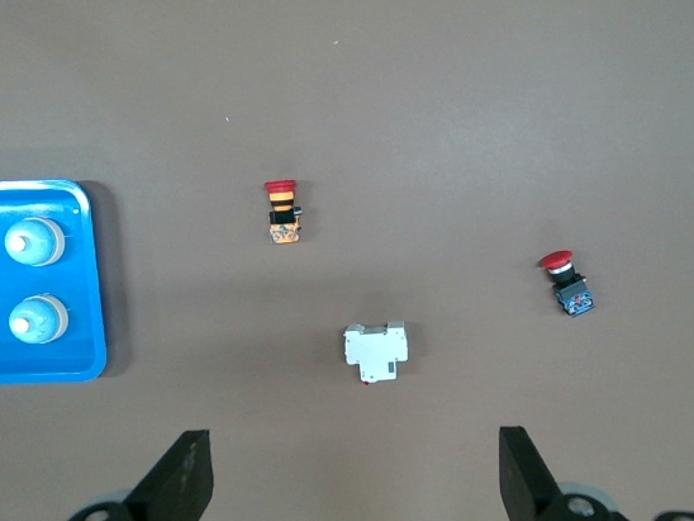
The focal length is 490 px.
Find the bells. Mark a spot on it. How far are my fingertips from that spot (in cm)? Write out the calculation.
Where the fingertips would meet: at (355, 436), depth ≈ 16.4 cm
Bells: at (34, 242), depth ≈ 61.2 cm
Forward = object depth - fingertip depth = 61.2 - 16.4 = 44.8 cm
Right of the fingertips ≈ -43.4 cm
Down from the fingertips ≈ -7.9 cm
Total distance = sqrt(forward^2 + right^2 + down^2) = sqrt(44.8^2 + (-43.4)^2 + (-7.9)^2) = 62.9 cm
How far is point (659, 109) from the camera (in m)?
0.599
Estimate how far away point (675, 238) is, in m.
0.616
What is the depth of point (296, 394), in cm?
66.2
